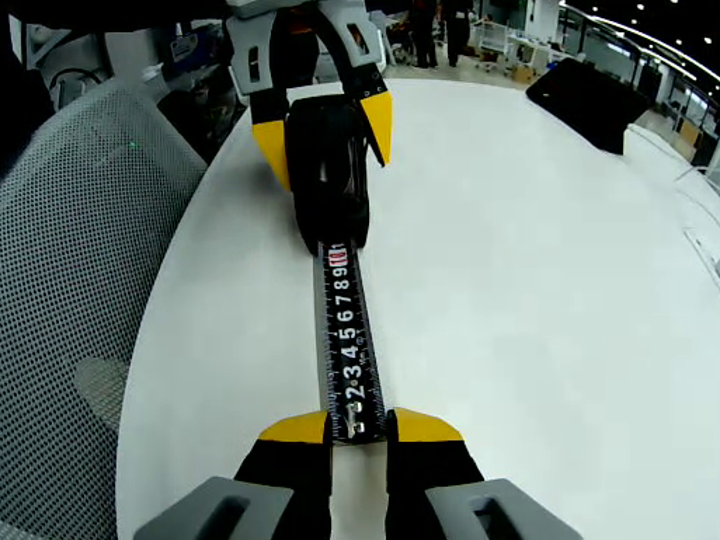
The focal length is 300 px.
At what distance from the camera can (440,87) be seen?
431 mm

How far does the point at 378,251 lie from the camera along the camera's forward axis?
0.628 feet

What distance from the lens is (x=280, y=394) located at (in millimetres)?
134

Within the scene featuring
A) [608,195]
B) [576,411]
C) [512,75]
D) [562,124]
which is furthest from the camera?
[512,75]

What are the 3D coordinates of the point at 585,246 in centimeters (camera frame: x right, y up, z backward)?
(18.3, 1.9, -19.0)

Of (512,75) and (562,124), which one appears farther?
(512,75)

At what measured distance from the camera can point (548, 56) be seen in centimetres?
266.6

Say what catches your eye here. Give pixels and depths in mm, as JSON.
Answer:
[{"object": "blade", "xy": [340, 328], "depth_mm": 144}]

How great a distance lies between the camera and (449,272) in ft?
0.585

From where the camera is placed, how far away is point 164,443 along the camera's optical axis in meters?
0.112

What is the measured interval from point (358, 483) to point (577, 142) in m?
0.477

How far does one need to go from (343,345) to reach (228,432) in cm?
7.4

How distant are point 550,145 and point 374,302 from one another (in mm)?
327

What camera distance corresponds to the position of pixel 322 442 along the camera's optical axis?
79mm

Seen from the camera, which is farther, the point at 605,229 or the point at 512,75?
the point at 512,75

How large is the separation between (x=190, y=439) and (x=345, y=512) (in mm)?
85

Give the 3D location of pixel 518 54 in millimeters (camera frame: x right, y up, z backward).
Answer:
(2128, 2887, -2769)

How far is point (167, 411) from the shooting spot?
0.124 meters
